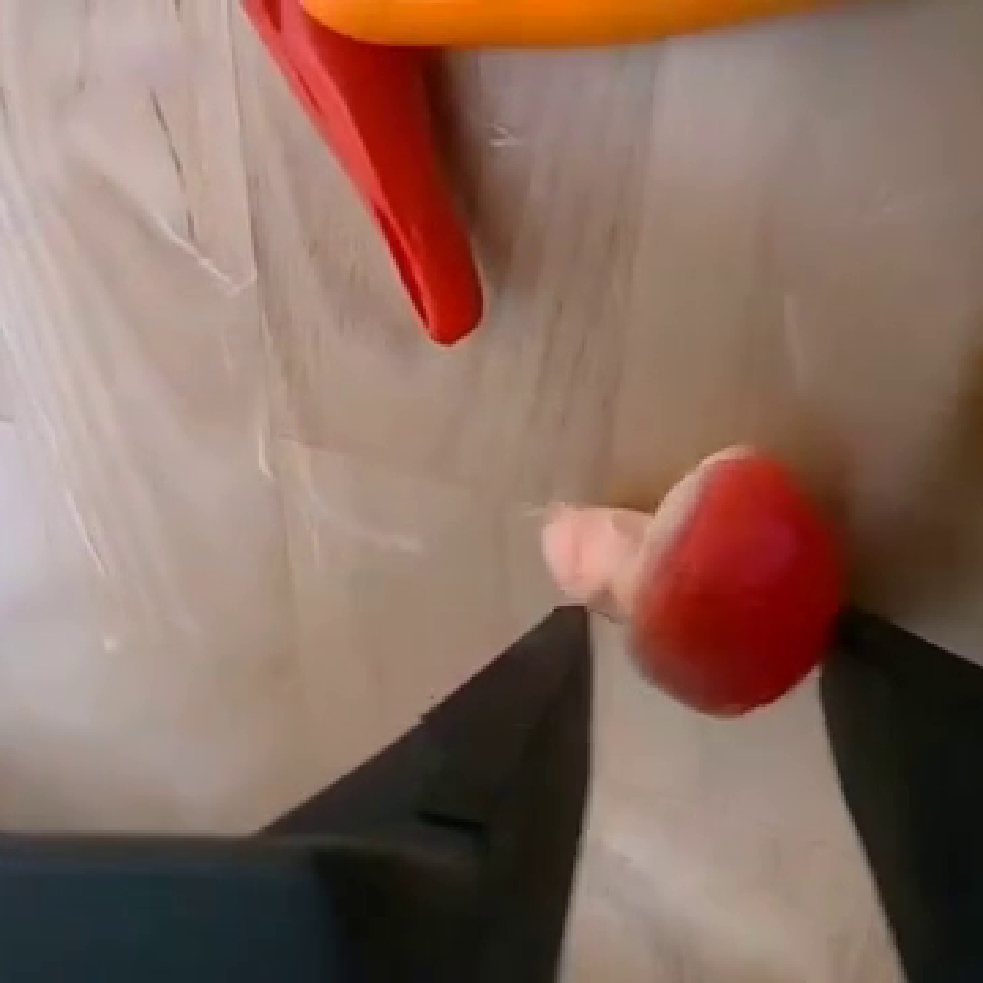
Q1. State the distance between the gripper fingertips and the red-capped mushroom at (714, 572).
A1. 2.7 centimetres

